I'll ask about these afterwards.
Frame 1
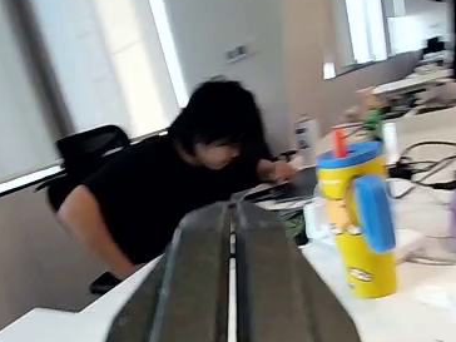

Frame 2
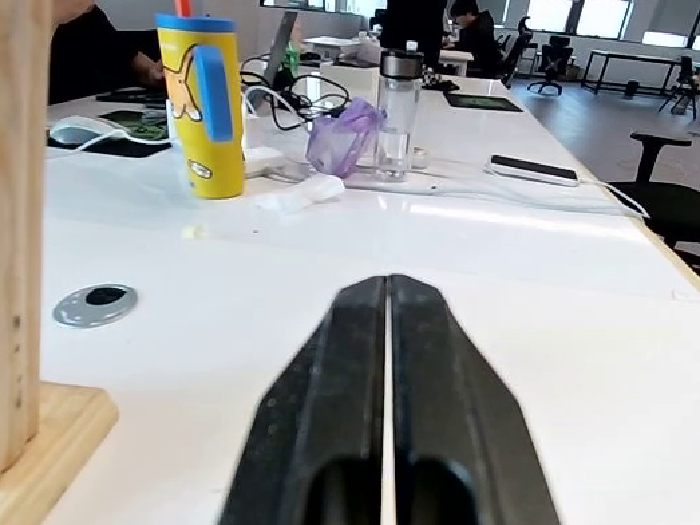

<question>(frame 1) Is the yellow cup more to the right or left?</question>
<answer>right</answer>
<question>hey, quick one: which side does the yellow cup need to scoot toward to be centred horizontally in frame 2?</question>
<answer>right</answer>
